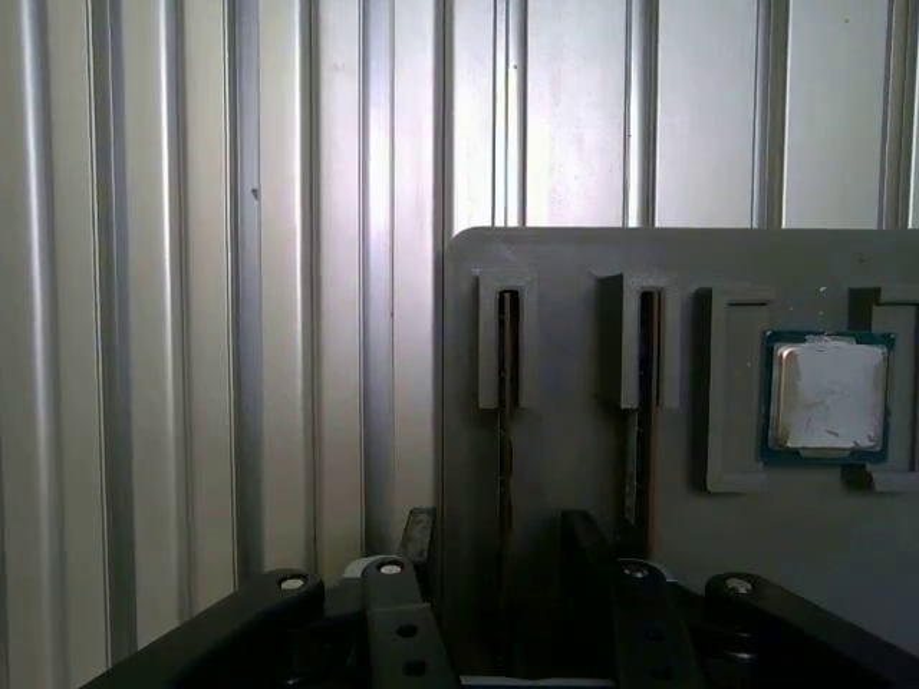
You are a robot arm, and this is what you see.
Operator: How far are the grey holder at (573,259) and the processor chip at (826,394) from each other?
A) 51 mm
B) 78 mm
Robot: B
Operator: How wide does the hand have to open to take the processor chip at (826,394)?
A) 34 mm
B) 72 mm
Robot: A
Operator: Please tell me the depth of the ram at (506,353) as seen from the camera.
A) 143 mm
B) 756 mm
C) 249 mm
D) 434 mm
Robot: A
